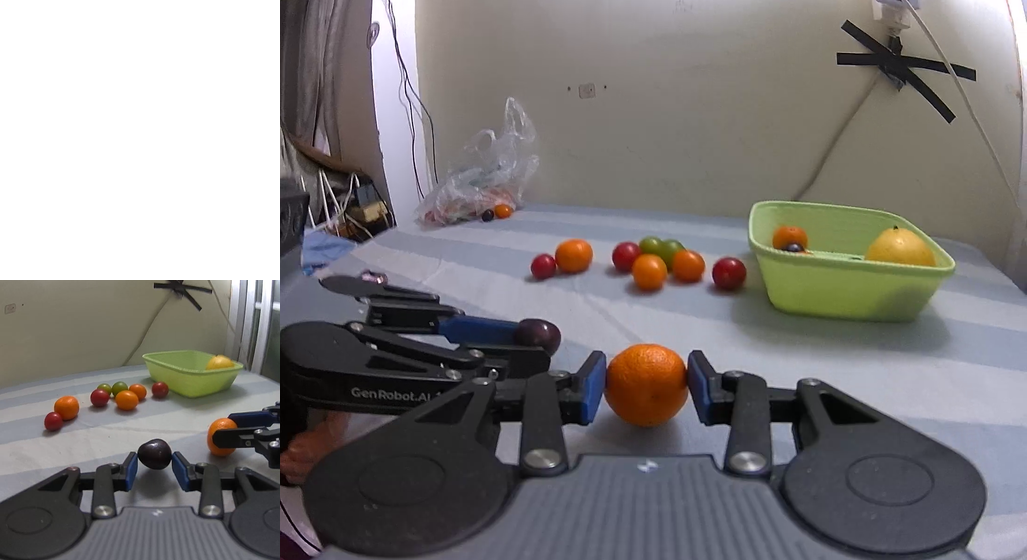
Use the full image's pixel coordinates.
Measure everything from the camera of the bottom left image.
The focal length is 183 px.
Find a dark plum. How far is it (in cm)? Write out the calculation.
Location: (154, 453)
Opposite edges: (141, 462), (170, 447)
Size in pixels = √((170 - 141)² + (462 - 447)²) = 33 px
Real size ≈ 2.7 cm
Depth = focal length × real size / size in pixels = 183 × 2.7 / 33 = 15.0 cm
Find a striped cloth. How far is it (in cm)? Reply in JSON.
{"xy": [18, 456], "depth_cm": 17.2}
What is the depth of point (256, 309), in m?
0.55
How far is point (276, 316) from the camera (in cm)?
46.0
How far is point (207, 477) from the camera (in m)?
0.09
